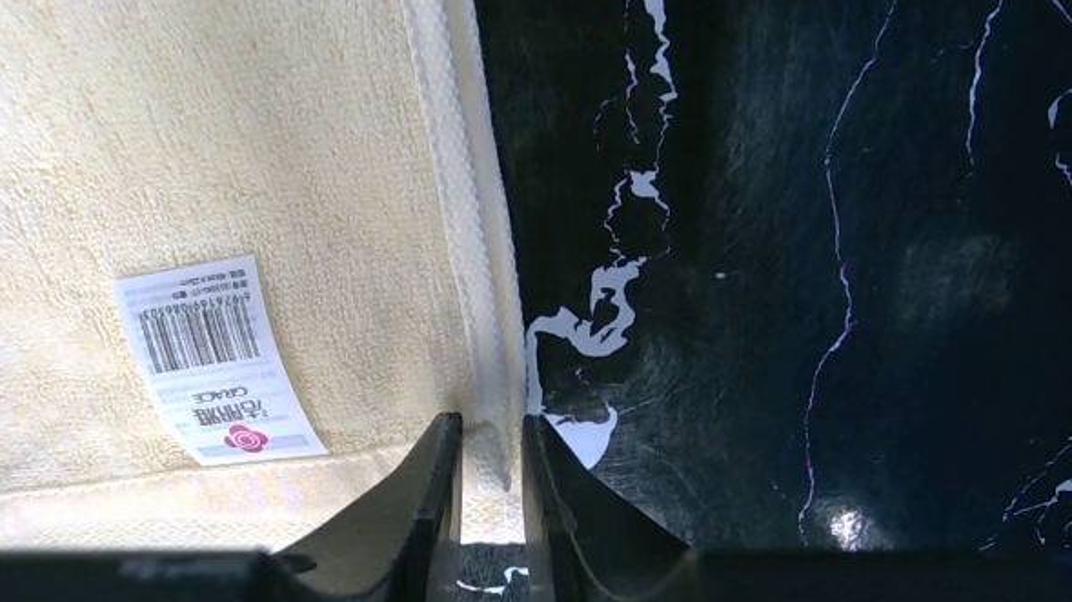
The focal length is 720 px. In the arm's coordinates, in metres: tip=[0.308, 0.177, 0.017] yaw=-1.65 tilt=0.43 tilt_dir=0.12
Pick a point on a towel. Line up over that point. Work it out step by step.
Towel: pixel (161, 82)
Where the gripper would land: (490, 433)
Error right in the picture ≈ -0.050 m
Error up in the picture ≈ 0.070 m
Picture right, in the arm's axes = (cos(yaw), sin(yaw)) = (cos(-1.65), sin(-1.65)) = (-0.079, -0.997)
Picture up, in the arm's axes = (-sin(yaw), cos(yaw)) = (0.997, -0.079)
Move = error right · picture right + error up · picture up = -0.050 · (-0.079, -0.997) + 0.070 · (0.997, -0.079) = (0.074, 0.044) m
Goal = tip + move = (0.308, 0.177) + (0.074, 0.044) = (0.382, 0.221) m
Distance to move = √(0.074² + 0.044²) = 0.086 m
Lined up already (within 0.02 m)? 0.086 ≥ 0.02, so no
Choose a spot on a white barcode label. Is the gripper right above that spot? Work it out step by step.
White barcode label: pixel (197, 331)
Where the gripper would land: (490, 433)
Error right in the picture ≈ -0.053 m
Error up in the picture ≈ 0.027 m
Picture right, in the arm's axes = (cos(yaw), sin(yaw)) = (cos(-1.65), sin(-1.65)) = (-0.079, -0.997)
Picture up, in the arm's axes = (-sin(yaw), cos(yaw)) = (0.997, -0.079)
Move = error right · picture right + error up · picture up = -0.053 · (-0.079, -0.997) + 0.027 · (0.997, -0.079) = (0.031, 0.051) m
Goal = tip + move = (0.308, 0.177) + (0.031, 0.051) = (0.339, 0.228) m
Distance to move = √(0.031² + 0.051²) = 0.060 m
Lined up (within 0.02 m)? 0.060 ≥ 0.02, so no
